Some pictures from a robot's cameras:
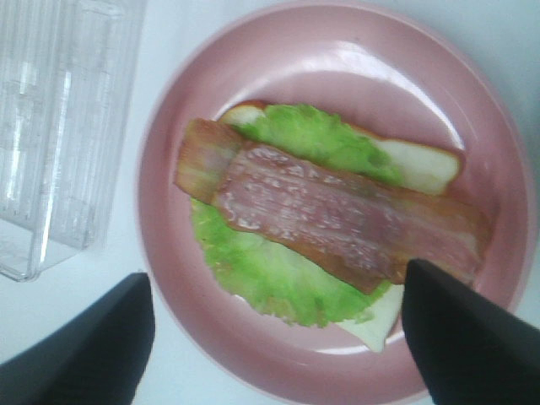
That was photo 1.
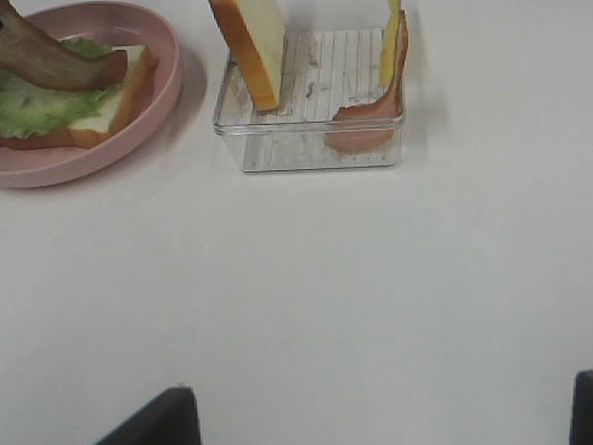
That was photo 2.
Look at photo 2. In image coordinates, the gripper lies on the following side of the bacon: right.
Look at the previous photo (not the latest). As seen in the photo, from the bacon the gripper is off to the left.
